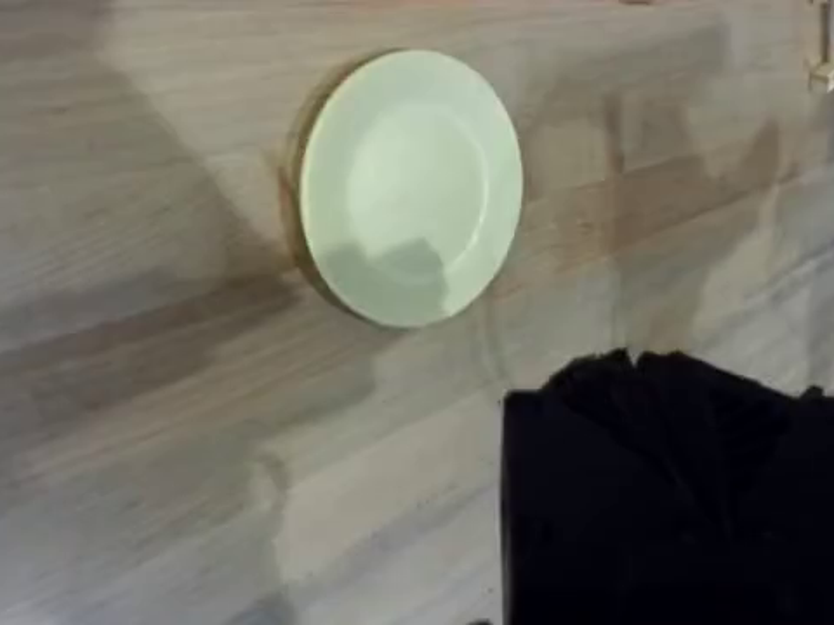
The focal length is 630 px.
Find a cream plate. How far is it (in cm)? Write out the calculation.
Location: (414, 172)
Edge pixels: (411, 51), (411, 325)
Apparent span = 325 - 51 = 274 px
Real span ≈ 11.5 cm
Distance = focal length × real span / apparent span = 630 × 11.5 / 274 = 26.4 cm
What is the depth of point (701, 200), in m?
0.441
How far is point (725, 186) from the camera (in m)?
0.459
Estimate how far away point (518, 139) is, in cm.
31.2
